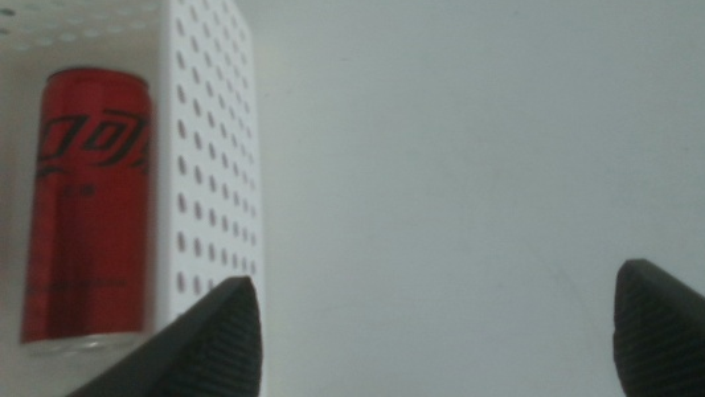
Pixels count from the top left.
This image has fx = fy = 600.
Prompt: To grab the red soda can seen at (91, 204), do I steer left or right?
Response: left

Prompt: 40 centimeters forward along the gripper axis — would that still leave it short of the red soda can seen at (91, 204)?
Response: no

